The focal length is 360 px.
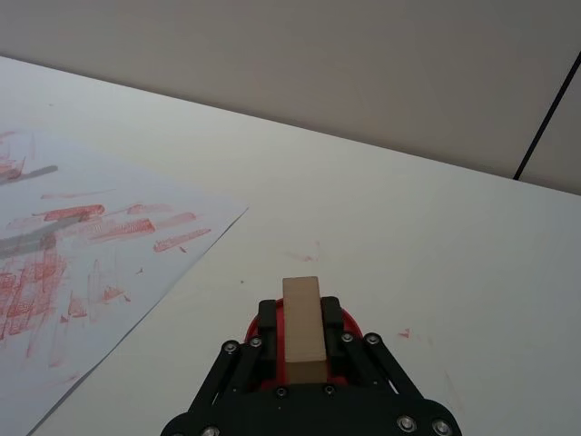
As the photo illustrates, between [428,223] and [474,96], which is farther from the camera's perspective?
[474,96]

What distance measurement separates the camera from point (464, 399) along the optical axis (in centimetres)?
19.1

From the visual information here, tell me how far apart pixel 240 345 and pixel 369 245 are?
0.164 meters

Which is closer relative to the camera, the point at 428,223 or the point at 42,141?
the point at 428,223

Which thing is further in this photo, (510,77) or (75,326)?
(510,77)

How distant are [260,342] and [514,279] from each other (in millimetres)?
211

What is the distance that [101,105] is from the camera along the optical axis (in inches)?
17.06

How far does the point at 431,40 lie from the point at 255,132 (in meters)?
0.197

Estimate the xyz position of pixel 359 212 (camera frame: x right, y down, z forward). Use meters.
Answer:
(0.062, -0.005, 0.310)

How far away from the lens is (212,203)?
1.011 ft

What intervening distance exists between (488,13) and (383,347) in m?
0.285

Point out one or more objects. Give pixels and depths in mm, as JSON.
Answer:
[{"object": "stamp", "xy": [301, 319], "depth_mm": 155}]

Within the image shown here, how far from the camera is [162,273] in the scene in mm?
245

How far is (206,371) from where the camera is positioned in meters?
0.195

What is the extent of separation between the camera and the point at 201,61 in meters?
0.424

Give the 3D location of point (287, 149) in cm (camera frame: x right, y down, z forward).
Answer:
(-0.1, -7.3, 38.1)

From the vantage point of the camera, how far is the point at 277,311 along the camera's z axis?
165mm

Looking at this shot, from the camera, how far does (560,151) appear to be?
1.059 feet
